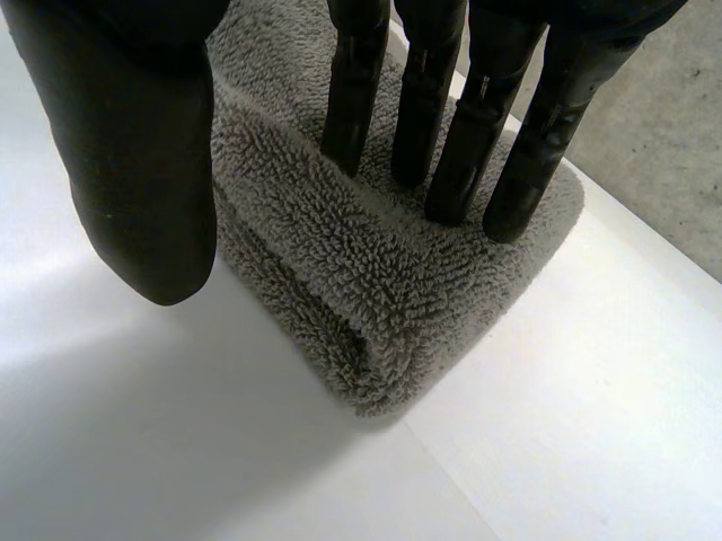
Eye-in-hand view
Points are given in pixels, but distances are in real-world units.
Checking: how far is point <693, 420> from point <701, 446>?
Looks like 18 millimetres.
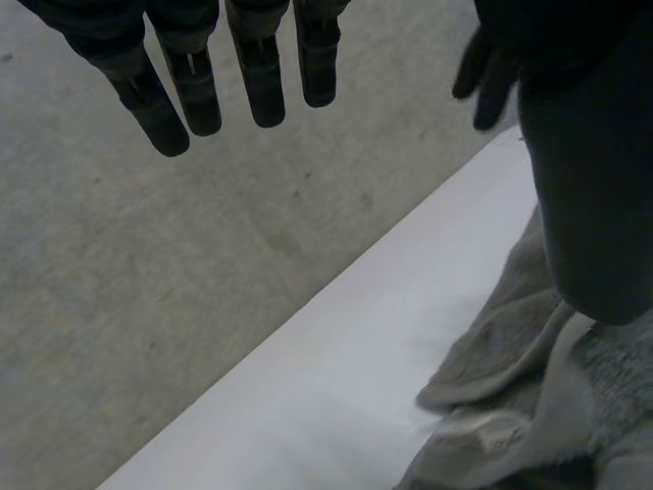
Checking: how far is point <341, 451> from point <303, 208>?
Looks like 421 millimetres.
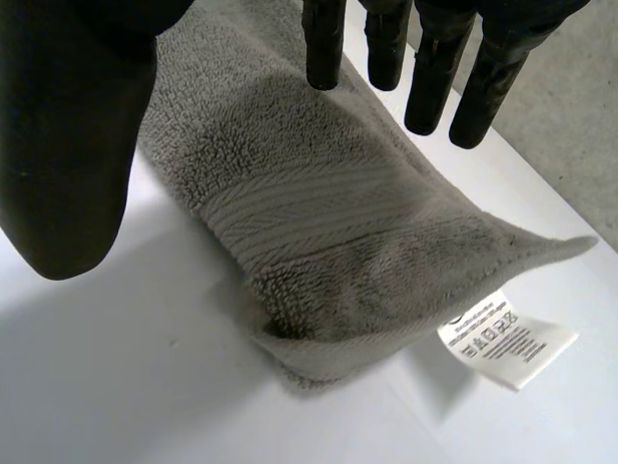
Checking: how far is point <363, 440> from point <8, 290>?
Looks like 138 millimetres.
